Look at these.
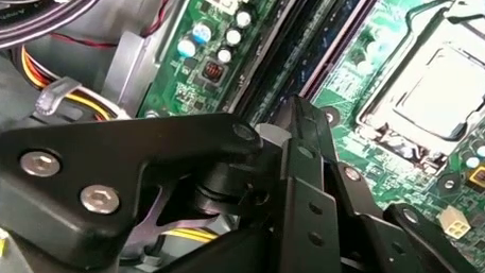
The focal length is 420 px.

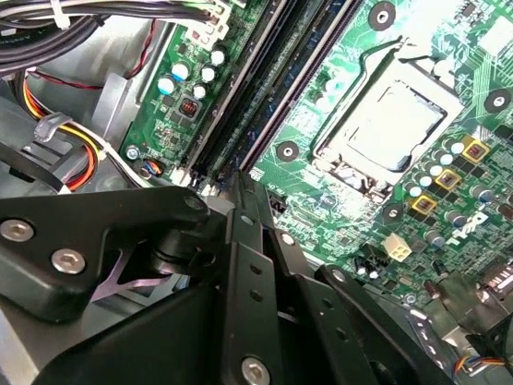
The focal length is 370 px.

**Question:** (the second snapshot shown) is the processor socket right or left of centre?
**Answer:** right

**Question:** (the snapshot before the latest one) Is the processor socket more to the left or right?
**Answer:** right

